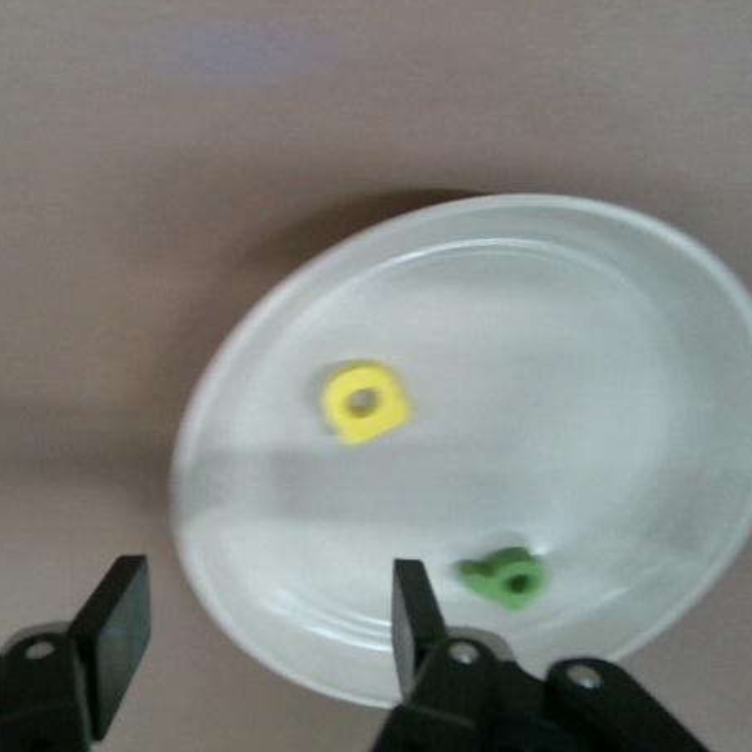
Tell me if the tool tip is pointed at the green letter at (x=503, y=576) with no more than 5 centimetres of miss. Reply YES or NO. NO
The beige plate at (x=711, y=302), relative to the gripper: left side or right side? From what I can see, right.
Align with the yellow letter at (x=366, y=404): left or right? Right, no doubt.
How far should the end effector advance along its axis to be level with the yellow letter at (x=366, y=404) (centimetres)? 5.3 centimetres.
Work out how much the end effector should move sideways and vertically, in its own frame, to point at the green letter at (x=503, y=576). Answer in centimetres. To center the green letter at (x=503, y=576) on the tool axis, the gripper moves 8.4 centimetres to the right and 3.4 centimetres down.
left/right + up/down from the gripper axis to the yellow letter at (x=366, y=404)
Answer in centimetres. Move 2.8 centimetres to the right and 3.8 centimetres up.
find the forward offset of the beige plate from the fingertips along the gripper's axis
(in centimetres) I'd say 3.7 centimetres.
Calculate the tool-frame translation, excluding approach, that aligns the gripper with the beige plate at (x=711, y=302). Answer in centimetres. Aligning the claw with the beige plate at (x=711, y=302) in the end effector's frame takes 13.1 centimetres to the right and 7.2 centimetres up.
